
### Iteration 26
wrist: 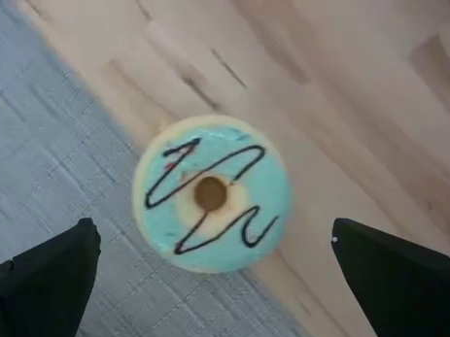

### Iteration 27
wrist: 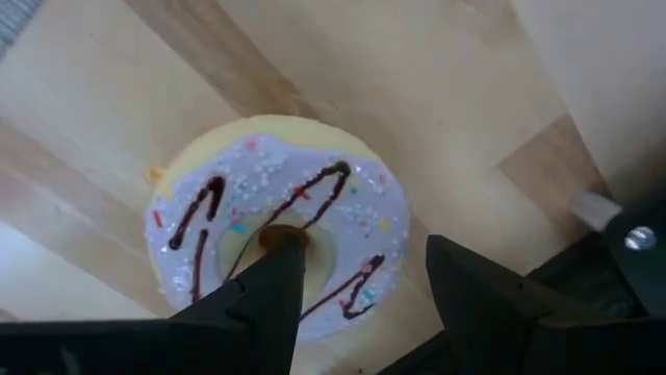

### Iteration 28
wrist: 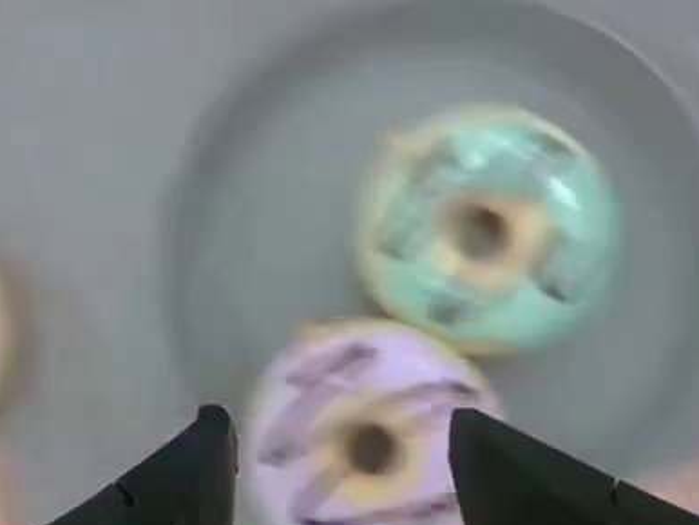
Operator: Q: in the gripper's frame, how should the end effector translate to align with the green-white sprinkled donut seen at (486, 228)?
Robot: 0.054 m to the right and 0.019 m up
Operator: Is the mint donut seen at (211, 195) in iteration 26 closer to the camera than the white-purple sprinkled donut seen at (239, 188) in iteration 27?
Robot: nope
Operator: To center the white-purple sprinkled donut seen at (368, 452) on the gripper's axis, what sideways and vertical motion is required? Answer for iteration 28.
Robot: 0.015 m to the right and 0.045 m down
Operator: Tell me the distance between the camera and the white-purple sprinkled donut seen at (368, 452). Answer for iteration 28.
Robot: about 0.185 m
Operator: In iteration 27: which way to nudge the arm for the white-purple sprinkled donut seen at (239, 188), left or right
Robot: left
